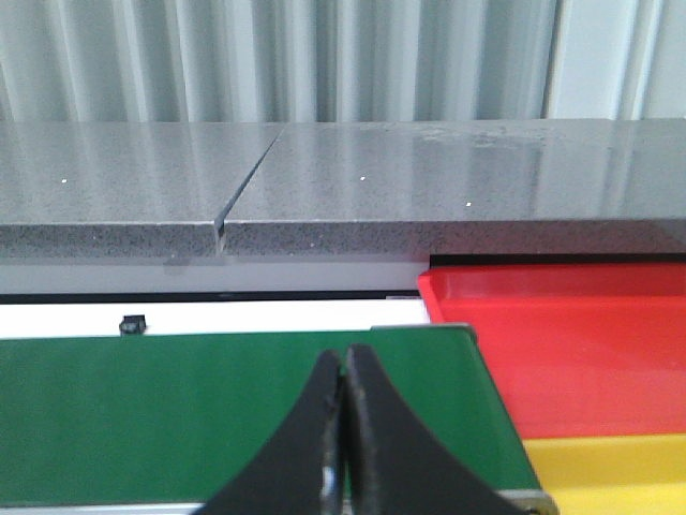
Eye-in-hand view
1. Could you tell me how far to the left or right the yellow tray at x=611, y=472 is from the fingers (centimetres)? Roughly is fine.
17 centimetres right
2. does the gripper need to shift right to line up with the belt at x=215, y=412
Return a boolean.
False
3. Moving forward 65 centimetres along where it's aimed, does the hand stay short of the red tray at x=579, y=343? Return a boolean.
False
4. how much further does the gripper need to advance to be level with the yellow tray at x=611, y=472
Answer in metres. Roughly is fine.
Around 0.16 metres
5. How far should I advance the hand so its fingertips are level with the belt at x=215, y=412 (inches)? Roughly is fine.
Around 6 inches
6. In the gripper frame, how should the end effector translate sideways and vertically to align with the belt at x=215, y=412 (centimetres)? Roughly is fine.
7 centimetres left, then 13 centimetres down
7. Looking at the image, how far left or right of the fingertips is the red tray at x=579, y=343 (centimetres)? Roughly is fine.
22 centimetres right
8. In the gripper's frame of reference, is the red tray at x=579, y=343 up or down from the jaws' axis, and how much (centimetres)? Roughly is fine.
18 centimetres down
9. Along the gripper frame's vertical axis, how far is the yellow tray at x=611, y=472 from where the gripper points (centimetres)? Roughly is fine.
18 centimetres down
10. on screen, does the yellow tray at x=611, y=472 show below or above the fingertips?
Below
